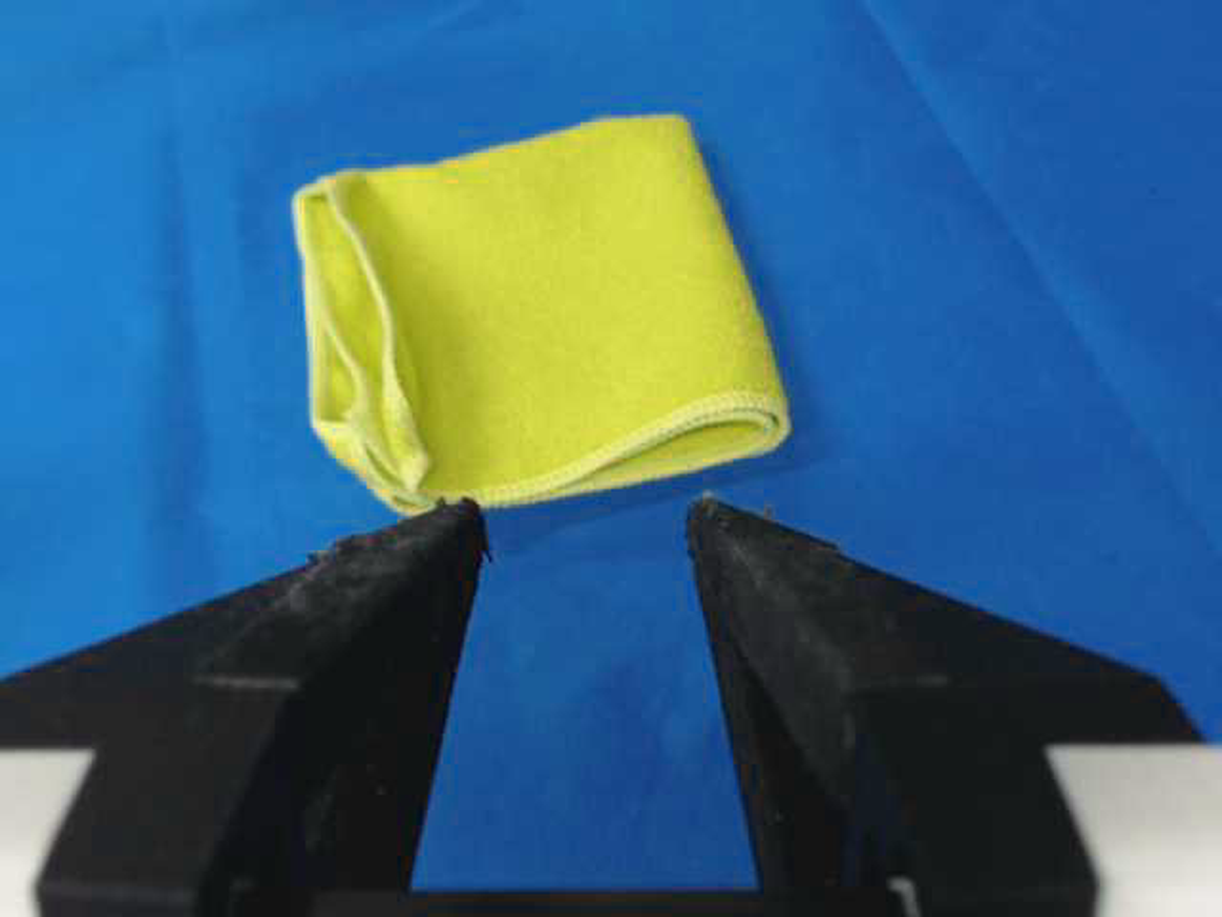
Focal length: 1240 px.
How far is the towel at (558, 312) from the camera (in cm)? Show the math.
True size ≈ 14.4 cm
Edges: (309, 363), (745, 275)
Size in pixels = √((745 − 309)² + (363 − 275)²) = 445 px
Depth = focal length × true size / size in pixels = 1240 × 14.4 / 445 = 40.1 cm
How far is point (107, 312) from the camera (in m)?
0.449
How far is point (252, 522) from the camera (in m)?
0.382
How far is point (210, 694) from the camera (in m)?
0.085
